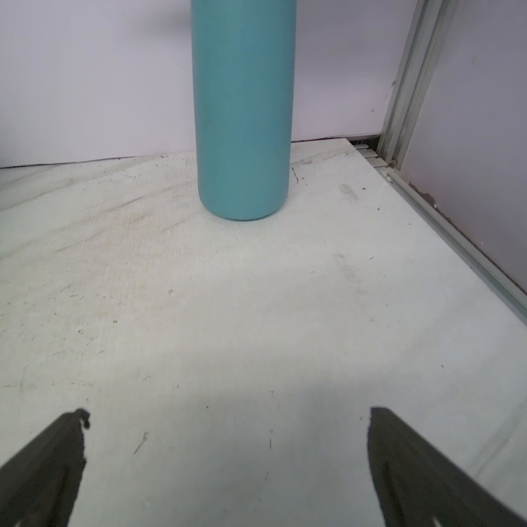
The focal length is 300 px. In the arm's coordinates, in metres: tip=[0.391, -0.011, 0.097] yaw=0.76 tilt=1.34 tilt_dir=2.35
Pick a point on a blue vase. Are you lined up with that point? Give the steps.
Blue vase: at (243, 31)
Where the gripper would land, going straight down: (231, 505)
Error right in the image ≈ 0.014 m
Error up in the image ≈ 0.237 m
Image right, in the arm's axes = (cos(yaw), sin(yaw)) = (cos(0.76), sin(0.76)) = (0.725, 0.689)
Image up, in the arm's axes = (-sin(yaw), cos(yaw)) = (-0.689, 0.725)
Move = error right × image right + error up × image up = 0.014 × (0.725, 0.689) + 0.237 × (-0.689, 0.725) = (-0.153, 0.181) m
Goal = tip + move = (0.391, -0.011) + (-0.153, 0.181) = (0.238, 0.170) m
Distance to move = √((-0.153)² + 0.181²) = 0.237 m
Lined up (within 0.02 m)? 0.237 ≥ 0.02, so no
